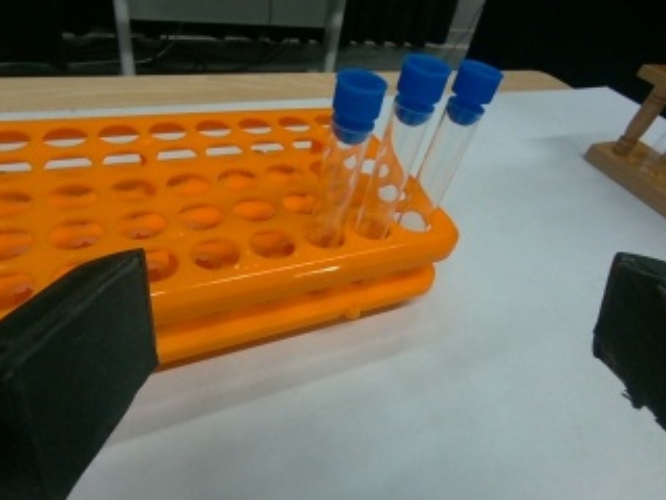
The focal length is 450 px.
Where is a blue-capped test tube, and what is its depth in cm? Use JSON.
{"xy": [359, 90], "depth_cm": 13.4}
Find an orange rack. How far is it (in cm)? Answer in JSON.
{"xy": [34, 194], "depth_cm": 17.4}
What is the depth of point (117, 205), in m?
0.18
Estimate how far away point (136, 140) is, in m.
0.21
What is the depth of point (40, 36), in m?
1.35
